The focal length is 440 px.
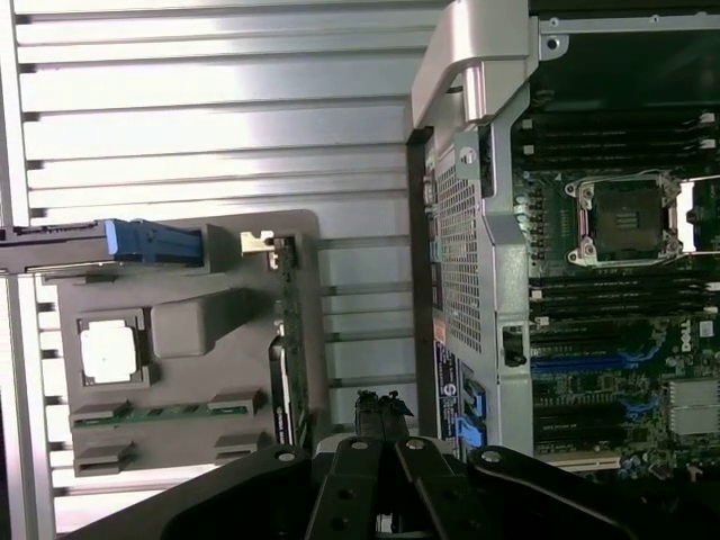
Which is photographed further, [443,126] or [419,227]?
[419,227]

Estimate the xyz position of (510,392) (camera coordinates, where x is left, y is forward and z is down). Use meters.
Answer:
(-0.073, 0.214, 0.057)

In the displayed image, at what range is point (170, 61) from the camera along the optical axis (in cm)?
37.2

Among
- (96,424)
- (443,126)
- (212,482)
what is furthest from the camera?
(96,424)

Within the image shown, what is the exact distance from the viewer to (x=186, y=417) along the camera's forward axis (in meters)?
0.346

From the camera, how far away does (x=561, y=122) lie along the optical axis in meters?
0.359

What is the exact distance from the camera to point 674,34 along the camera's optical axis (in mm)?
220

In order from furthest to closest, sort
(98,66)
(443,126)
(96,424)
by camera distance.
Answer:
1. (98,66)
2. (96,424)
3. (443,126)

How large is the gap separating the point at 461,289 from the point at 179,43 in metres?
0.313

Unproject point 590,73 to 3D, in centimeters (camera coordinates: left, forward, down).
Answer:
(-14.5, 27.5, -12.6)

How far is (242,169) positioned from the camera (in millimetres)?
375

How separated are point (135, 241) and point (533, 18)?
8.86 inches

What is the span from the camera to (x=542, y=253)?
1.193ft

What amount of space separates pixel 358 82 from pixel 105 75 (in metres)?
0.215

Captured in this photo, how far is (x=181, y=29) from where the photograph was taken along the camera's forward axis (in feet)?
1.217

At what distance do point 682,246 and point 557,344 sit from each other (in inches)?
5.12

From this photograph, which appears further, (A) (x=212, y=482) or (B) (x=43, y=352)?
(B) (x=43, y=352)

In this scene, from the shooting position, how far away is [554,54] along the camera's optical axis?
0.214 meters

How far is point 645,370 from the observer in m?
0.370

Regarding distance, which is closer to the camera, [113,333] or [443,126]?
[443,126]

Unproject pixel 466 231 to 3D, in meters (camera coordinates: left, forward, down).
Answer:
(-0.062, 0.257, -0.026)

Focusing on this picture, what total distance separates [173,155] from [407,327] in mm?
247

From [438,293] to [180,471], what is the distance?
0.873 feet
